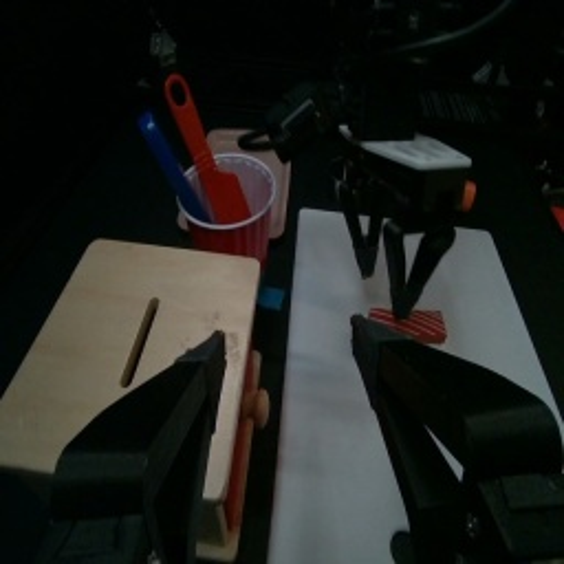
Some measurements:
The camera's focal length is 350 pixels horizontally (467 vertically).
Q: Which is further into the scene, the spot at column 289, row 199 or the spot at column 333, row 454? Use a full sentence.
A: Comparing how far the spot at column 289, row 199 and the spot at column 333, row 454 are from the camera, the farther is the spot at column 289, row 199.
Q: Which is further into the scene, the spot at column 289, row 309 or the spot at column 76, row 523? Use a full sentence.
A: Comparing how far the spot at column 289, row 309 and the spot at column 76, row 523 are from the camera, the farther is the spot at column 289, row 309.
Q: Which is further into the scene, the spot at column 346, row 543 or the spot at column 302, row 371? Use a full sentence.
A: Comparing how far the spot at column 346, row 543 and the spot at column 302, row 371 are from the camera, the farther is the spot at column 302, row 371.
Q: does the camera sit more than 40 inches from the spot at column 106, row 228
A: Nope
